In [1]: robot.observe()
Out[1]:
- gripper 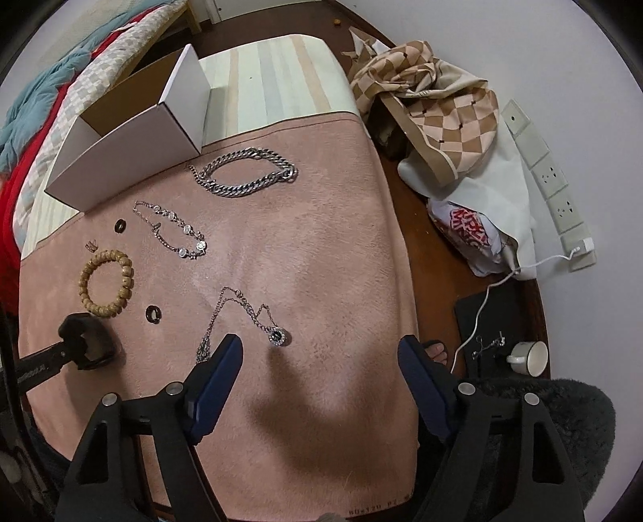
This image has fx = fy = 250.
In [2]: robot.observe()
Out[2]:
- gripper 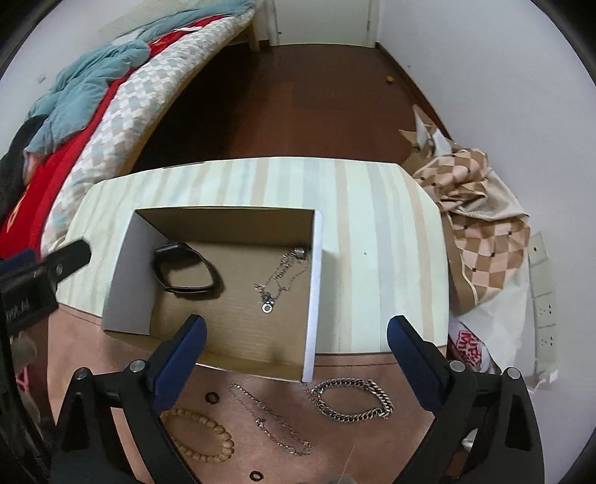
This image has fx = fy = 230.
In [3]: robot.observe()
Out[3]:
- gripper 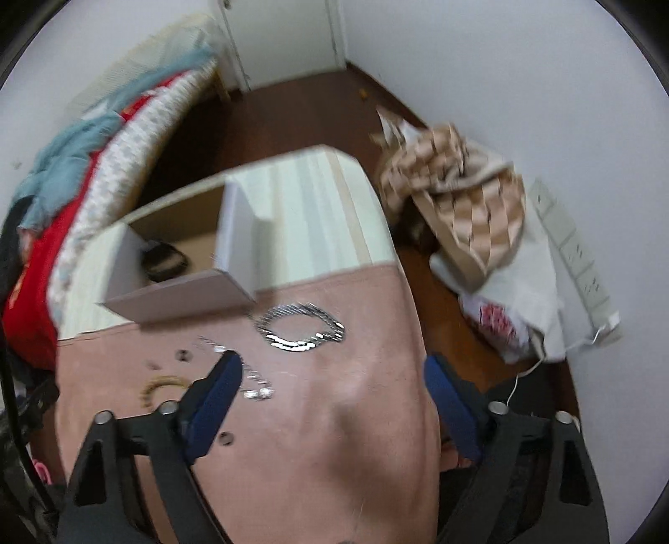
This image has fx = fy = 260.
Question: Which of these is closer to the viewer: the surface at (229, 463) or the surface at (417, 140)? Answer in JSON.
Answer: {"estimate": "surface at (229, 463)"}

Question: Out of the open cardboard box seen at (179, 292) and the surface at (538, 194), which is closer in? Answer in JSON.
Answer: {"estimate": "open cardboard box seen at (179, 292)"}

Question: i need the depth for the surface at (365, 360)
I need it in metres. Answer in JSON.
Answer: {"estimate_m": 0.214}

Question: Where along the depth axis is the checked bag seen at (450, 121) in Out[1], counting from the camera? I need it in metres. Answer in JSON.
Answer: {"estimate_m": 0.454}

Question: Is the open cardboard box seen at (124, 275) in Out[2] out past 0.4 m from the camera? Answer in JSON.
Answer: {"estimate": false}

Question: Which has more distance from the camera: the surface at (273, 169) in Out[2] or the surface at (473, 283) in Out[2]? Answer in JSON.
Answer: {"estimate": "surface at (473, 283) in Out[2]"}

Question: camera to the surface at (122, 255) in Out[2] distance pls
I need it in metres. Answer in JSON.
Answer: {"estimate_m": 0.165}

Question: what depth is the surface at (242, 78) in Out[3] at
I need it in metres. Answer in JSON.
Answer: {"estimate_m": 1.557}

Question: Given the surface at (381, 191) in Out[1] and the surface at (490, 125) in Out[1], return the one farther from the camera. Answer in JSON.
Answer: {"estimate": "surface at (490, 125) in Out[1]"}

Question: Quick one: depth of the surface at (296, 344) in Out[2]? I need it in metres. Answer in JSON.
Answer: {"estimate_m": 0.195}

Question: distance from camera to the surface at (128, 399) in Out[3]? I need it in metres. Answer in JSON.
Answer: {"estimate_m": 0.215}

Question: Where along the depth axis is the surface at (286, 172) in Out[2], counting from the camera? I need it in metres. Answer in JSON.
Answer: {"estimate_m": 0.264}

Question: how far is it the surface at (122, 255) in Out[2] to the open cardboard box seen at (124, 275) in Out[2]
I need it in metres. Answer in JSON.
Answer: {"estimate_m": 0.019}

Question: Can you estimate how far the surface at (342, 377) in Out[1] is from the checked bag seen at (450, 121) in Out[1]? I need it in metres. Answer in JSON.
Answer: {"estimate_m": 0.613}

